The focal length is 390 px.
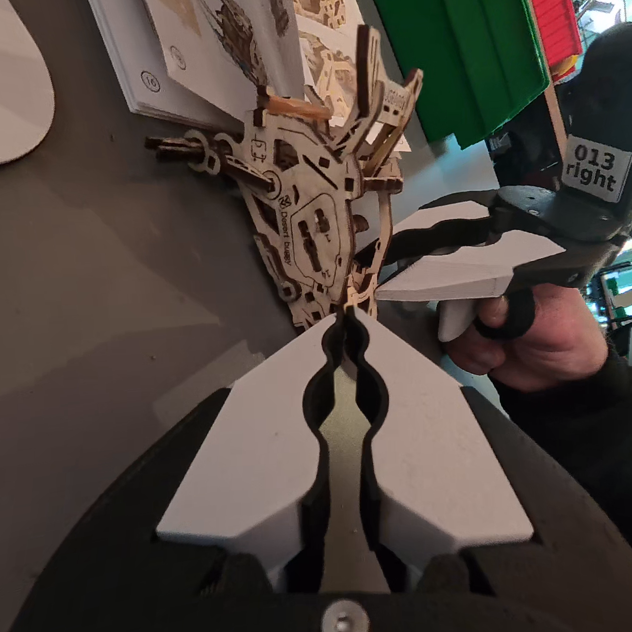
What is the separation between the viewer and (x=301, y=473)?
0.235ft

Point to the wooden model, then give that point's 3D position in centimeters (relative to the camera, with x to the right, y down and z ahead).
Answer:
(315, 216), at (0.1, -3.4, 14.3)

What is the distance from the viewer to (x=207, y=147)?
0.140 metres

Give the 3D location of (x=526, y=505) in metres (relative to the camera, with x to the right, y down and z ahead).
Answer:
(0.037, 0.033, 0.062)

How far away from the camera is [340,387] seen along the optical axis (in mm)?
182

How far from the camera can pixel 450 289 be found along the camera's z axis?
17.3 cm

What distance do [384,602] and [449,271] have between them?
14.7 cm

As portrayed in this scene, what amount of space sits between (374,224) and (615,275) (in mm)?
5078

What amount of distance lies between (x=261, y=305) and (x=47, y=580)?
0.111 meters

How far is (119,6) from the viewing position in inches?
5.69

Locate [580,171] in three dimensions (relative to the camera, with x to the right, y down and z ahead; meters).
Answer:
(0.156, -0.084, 0.226)

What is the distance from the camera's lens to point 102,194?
12.3cm

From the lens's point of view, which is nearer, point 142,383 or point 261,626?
point 261,626

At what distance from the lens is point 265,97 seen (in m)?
0.131

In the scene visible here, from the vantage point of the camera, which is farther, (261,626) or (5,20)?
(5,20)

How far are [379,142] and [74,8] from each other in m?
0.100

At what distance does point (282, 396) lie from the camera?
9.2 centimetres

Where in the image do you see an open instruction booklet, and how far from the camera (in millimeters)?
(194,4), 154 millimeters
